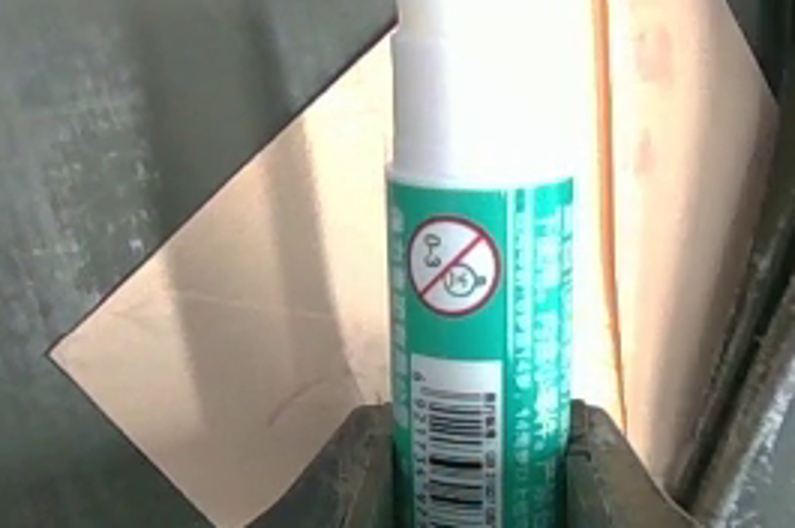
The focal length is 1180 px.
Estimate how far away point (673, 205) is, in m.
0.18
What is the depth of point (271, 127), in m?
0.14
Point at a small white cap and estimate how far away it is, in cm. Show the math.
Position in the image: (481, 103)
Edge pixels: (394, 75), (562, 75)
Size in the image = 562 - 394 = 168 px
Actual size ≈ 1.7 cm
Depth = focal length · actual size / size in the image = 1180 · 1.7 / 168 = 11.9 cm
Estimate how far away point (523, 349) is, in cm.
11.9
